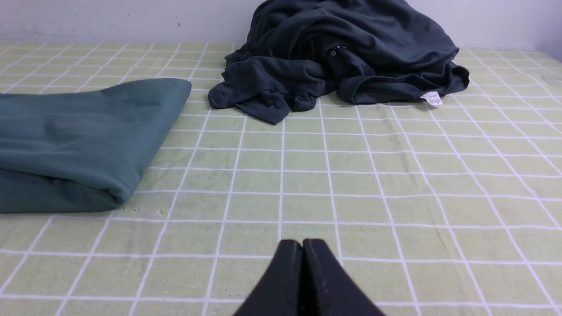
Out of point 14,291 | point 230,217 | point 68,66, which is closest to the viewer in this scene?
point 14,291

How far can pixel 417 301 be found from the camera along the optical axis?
29.6 cm

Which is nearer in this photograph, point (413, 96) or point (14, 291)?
point (14, 291)

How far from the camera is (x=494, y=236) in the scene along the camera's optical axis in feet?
1.162

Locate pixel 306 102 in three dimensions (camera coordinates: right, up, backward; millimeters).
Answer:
(23, 85, -536)

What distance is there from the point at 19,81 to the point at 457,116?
635 millimetres

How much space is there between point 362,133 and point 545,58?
505mm

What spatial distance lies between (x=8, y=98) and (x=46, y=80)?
142 millimetres

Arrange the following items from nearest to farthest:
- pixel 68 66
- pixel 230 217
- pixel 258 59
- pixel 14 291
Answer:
pixel 14 291
pixel 230 217
pixel 258 59
pixel 68 66

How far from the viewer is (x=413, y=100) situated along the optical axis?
0.559 meters

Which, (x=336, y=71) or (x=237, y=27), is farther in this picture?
(x=237, y=27)

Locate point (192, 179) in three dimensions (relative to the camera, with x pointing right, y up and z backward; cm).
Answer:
(-10.0, -1.4, -40.8)

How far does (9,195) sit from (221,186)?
18.1 centimetres

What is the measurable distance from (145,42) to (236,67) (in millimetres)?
296

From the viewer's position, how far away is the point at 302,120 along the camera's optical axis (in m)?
0.522

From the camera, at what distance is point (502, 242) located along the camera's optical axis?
0.349 metres

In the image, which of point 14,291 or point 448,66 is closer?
point 14,291

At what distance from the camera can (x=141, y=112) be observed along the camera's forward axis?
1.449 feet

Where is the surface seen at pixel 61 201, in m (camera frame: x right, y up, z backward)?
(-0.197, -0.031, -0.347)

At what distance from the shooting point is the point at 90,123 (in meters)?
0.420

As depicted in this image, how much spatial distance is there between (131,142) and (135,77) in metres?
0.274

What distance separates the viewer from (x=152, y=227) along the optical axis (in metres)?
0.349

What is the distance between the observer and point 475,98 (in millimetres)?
597
